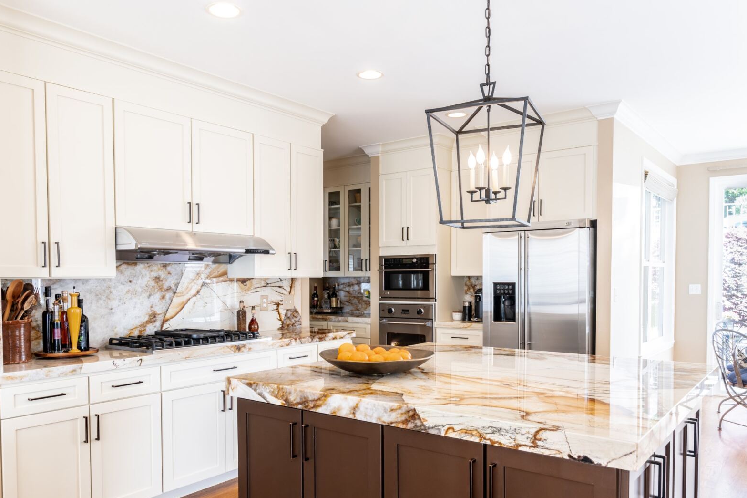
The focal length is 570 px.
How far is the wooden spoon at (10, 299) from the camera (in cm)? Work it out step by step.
Opposite edges: (19, 279), (3, 321)
True size across the line of sight ≈ 23.3 cm
Size in pixels = sqrt((19 - 3)^2 + (321 - 279)^2) = 45 px
Distance = focal length * true size / size in pixels = 570 * 23.3 / 45 = 295.1 cm
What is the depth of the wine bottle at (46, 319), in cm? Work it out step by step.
Opposite edges: (46, 286), (47, 352)
True size across the line of sight ≈ 36.0 cm
Size in pixels = sqrt((47 - 46)^2 + (352 - 286)^2) = 66 px
Distance = focal length * true size / size in pixels = 570 * 36.0 / 66 = 310.9 cm
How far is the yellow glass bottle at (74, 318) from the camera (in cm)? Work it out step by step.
Opposite edges: (74, 291), (74, 352)
True size across the line of sight ≈ 33.5 cm
Size in pixels = 352 - 291 = 61 px
Distance = focal length * true size / size in pixels = 570 * 33.5 / 61 = 313.0 cm
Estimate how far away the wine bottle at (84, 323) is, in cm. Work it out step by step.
Opposite edges: (81, 298), (81, 351)
True size across the line of sight ≈ 29.7 cm
Size in pixels = 351 - 298 = 53 px
Distance = focal length * true size / size in pixels = 570 * 29.7 / 53 = 319.4 cm
